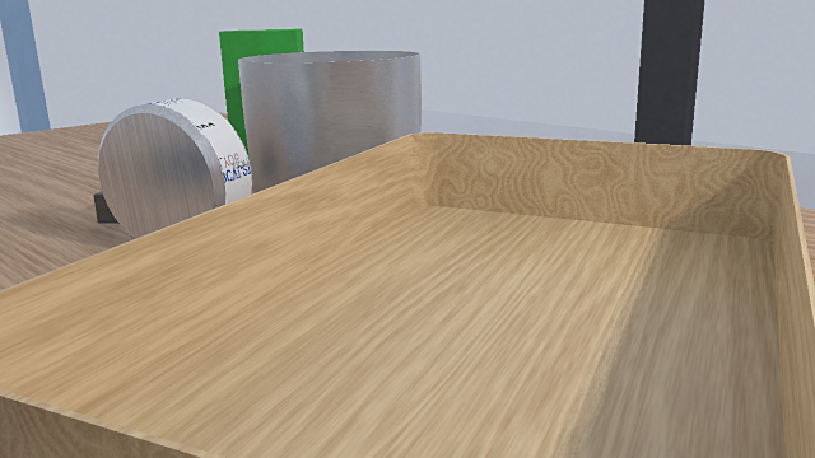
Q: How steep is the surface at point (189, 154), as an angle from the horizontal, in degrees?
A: 90°
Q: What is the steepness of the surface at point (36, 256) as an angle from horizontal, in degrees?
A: 0°
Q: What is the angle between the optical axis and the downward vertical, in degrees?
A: 73°
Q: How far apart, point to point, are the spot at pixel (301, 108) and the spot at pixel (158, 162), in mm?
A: 106 millimetres
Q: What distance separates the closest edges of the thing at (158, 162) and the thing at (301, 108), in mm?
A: 64 millimetres
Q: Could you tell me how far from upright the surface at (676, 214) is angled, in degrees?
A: 0°
